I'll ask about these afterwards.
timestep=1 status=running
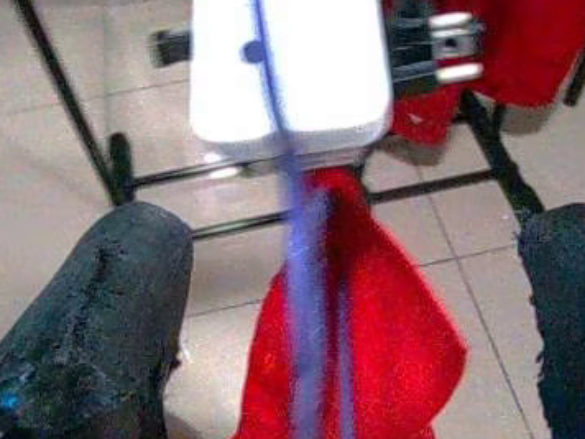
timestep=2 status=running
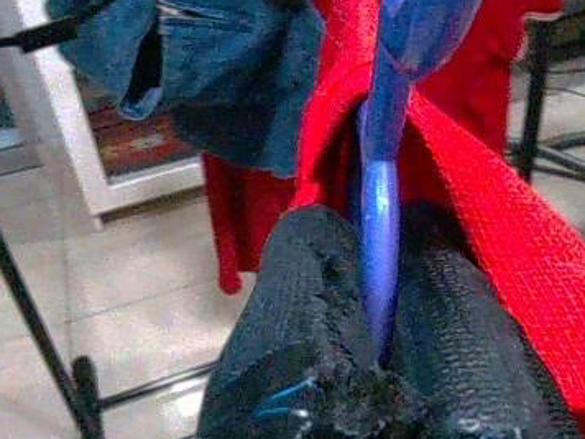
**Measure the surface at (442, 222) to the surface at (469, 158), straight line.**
0.012 m

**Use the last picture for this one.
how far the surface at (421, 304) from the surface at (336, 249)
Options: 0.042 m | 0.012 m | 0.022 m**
0.012 m

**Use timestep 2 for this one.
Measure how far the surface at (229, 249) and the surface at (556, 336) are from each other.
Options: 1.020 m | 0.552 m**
1.020 m

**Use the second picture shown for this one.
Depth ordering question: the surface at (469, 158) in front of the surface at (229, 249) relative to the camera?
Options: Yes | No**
Yes

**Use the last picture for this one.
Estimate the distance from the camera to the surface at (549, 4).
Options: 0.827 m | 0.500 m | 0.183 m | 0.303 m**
0.827 m

